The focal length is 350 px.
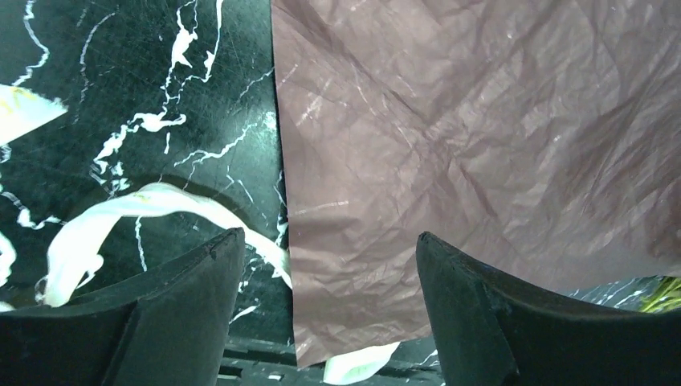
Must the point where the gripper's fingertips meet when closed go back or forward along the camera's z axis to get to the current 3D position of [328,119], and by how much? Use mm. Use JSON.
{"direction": "forward", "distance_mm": 43}

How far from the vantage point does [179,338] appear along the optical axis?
0.290 ft

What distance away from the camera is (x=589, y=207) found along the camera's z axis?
0.315 meters

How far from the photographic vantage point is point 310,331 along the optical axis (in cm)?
29.2

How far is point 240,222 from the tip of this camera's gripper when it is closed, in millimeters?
83

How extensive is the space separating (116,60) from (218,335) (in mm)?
123

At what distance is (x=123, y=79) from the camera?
0.153 metres

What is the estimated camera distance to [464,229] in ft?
0.920

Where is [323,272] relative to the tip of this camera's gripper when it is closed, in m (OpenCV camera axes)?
(-0.006, 0.039, 0.111)

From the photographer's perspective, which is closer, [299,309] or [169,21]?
[169,21]

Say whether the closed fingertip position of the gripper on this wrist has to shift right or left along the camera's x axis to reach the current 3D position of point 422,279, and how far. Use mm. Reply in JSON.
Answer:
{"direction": "right", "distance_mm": 38}

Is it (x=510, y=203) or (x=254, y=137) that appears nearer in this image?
(x=254, y=137)

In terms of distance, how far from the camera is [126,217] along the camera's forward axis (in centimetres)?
19.1

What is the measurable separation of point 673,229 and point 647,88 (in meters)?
0.240

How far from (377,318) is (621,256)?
30.1cm

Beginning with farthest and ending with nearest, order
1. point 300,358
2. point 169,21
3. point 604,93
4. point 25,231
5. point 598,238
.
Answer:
point 598,238 → point 300,358 → point 604,93 → point 25,231 → point 169,21

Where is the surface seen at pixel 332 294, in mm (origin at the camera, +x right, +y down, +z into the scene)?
(-2, 78, 277)

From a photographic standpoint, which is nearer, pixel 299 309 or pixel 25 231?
pixel 25 231

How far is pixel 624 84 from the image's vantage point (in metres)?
0.242

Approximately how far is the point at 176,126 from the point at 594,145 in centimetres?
30.0

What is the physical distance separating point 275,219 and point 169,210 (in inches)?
2.46

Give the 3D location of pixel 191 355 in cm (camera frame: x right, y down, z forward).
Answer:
(-4.0, 4.4, 9.6)

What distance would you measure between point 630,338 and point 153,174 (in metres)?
0.193

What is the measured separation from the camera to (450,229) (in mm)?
275

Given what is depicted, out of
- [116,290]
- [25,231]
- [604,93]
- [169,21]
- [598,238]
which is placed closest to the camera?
[116,290]

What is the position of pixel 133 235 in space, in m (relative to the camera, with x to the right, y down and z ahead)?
(-0.115, 0.022, 0.198)

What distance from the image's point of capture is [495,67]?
0.673 ft
